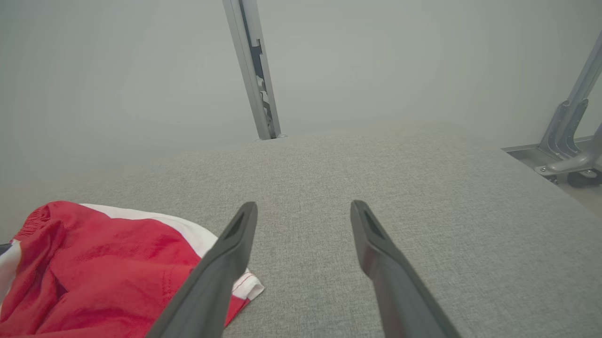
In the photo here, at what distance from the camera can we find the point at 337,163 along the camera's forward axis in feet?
1.047

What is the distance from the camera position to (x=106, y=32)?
0.525 metres

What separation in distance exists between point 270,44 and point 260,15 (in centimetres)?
6.5

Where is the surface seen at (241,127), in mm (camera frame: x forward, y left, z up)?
(702, 178, 186)

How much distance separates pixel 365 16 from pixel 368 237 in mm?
665

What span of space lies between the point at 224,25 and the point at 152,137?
382 millimetres

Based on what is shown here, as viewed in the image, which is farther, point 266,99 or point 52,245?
point 266,99

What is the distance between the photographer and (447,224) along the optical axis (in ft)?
0.710

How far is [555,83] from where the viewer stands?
68.1 cm

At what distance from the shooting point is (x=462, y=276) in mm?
176

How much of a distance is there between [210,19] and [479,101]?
79.5cm

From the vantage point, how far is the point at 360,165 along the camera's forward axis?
30.7 cm

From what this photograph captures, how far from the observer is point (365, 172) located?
11.59 inches

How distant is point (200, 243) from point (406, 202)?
21.0 cm

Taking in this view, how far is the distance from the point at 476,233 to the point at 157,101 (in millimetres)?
752

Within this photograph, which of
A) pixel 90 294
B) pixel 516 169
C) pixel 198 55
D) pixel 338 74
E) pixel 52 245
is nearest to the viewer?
pixel 90 294

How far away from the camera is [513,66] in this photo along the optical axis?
2.124 feet

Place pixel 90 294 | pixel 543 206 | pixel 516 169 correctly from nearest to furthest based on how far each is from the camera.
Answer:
pixel 90 294 → pixel 543 206 → pixel 516 169

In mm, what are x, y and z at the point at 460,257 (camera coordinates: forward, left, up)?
(188, -131, -57)

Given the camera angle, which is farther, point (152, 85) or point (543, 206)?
point (152, 85)

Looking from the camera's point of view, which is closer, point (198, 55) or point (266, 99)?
point (198, 55)

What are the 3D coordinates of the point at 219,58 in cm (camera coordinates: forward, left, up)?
(58.7, 20.8, 33.4)

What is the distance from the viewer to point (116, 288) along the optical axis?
15.0cm
